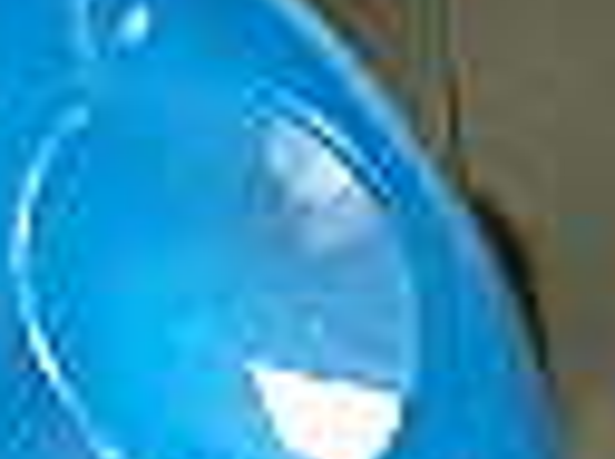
**i need the depth for the blue bowl at 34,288
[cm]**
18.4

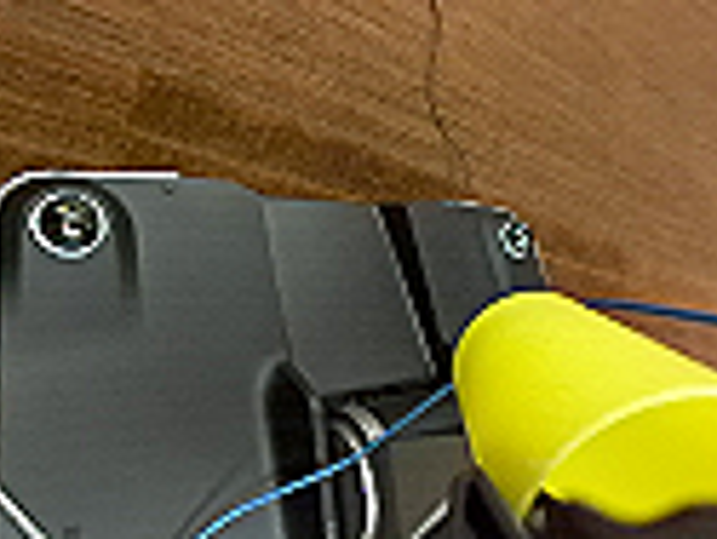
**i need the depth for the spot at pixel 278,461
[cm]**
44.3

